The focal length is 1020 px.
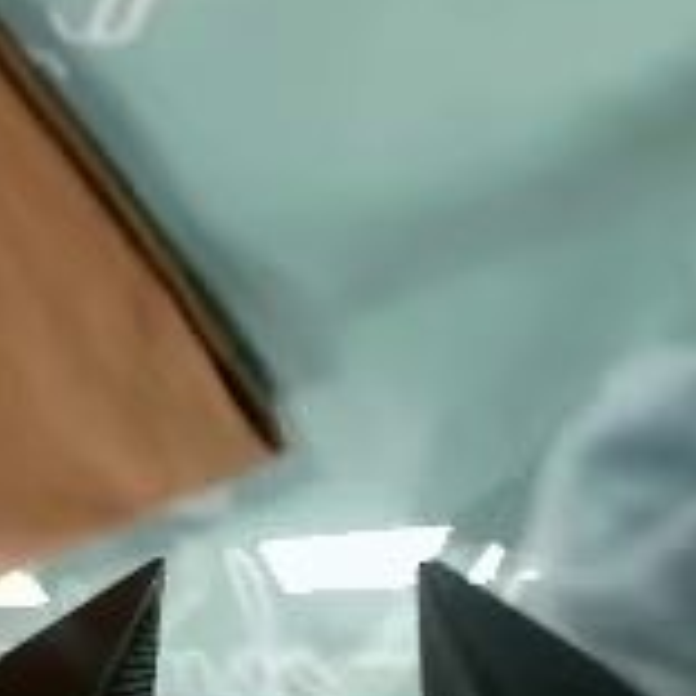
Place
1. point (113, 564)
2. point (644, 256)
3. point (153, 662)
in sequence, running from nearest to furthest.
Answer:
point (644, 256) → point (153, 662) → point (113, 564)

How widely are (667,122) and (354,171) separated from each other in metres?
0.044

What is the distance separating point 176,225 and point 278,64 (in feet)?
0.127

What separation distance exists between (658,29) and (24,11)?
10.0 centimetres

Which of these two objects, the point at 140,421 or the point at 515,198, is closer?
the point at 515,198

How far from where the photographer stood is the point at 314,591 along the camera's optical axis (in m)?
0.208

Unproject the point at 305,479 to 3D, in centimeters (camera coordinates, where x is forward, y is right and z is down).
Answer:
(19.0, -0.8, 2.5)

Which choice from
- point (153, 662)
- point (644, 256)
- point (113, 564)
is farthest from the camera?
point (113, 564)

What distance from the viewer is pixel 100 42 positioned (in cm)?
15.9

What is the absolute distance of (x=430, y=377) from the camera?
160 millimetres

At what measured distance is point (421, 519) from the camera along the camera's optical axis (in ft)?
0.587

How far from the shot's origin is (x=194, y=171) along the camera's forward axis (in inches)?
6.45

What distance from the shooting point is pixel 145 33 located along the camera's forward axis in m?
0.154

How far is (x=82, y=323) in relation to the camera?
19.4cm

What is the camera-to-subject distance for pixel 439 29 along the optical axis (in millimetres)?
129

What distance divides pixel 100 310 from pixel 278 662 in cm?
9.5

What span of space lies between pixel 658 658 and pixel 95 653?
89 millimetres

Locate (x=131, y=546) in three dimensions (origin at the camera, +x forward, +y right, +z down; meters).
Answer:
(0.240, -0.052, 0.048)

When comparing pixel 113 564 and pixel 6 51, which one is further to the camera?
pixel 113 564

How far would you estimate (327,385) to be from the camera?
0.569 feet

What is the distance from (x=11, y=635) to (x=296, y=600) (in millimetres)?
144

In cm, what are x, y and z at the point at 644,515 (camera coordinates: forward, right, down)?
(15.3, 4.4, 2.5)

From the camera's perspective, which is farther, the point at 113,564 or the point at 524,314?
the point at 113,564
